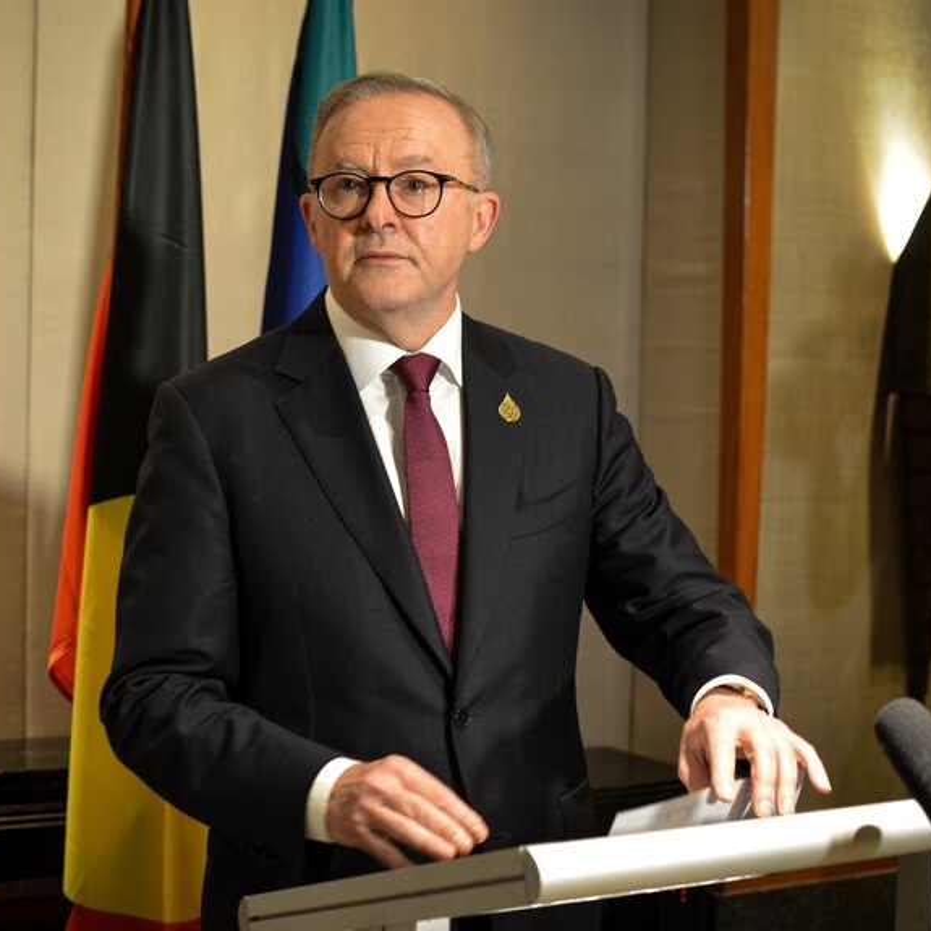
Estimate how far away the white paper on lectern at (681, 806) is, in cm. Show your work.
Edges: (608, 835), (751, 797)
True size: about 12.7 cm
Size in pixels = sqrt((751 - 608)^2 + (835 - 797)^2) = 148 px
Focal length: about 1600 px
Depth = focal length * true size / size in pixels = 1600 * 12.7 / 148 = 137.3 cm
